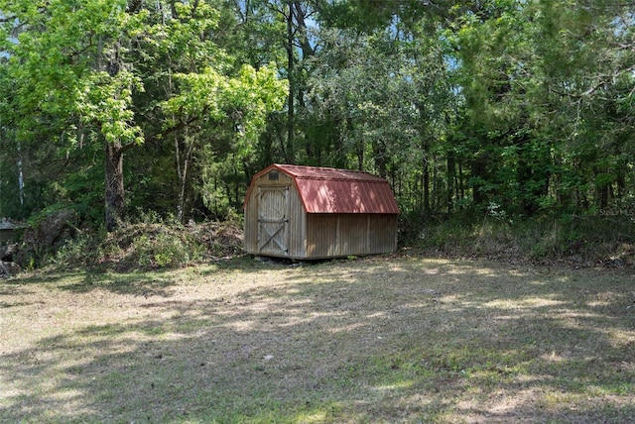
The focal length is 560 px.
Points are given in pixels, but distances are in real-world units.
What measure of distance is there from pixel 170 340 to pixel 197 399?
7.56ft

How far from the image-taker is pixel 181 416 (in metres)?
4.45

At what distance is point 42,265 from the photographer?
1557 centimetres

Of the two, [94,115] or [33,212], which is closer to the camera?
[94,115]

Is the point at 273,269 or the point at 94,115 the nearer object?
the point at 94,115

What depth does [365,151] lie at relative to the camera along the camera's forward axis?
20.2 meters

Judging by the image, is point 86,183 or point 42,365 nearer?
point 42,365

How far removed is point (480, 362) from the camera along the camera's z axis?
17.9 feet

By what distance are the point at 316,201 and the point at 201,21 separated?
196 inches

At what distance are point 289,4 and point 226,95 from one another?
11.9 meters

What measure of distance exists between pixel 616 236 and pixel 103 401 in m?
11.8

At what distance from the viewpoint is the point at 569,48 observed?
7.50 m

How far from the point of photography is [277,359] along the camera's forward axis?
603cm

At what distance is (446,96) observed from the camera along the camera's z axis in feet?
53.8

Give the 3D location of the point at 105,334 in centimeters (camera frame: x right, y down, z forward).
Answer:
(-276, 160, 733)

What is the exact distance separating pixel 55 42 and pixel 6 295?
15.6 feet

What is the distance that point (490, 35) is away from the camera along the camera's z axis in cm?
963

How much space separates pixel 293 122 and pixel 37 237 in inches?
376

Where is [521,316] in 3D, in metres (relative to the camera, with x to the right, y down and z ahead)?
(2.69, 1.38, 7.41)

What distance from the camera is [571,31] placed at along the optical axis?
295 inches

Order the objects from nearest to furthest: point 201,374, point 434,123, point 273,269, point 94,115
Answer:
point 201,374, point 94,115, point 273,269, point 434,123

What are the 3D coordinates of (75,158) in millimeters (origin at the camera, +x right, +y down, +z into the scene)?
(-8039, -1799, 18688)

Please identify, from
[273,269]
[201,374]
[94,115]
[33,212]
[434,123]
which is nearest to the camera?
[201,374]
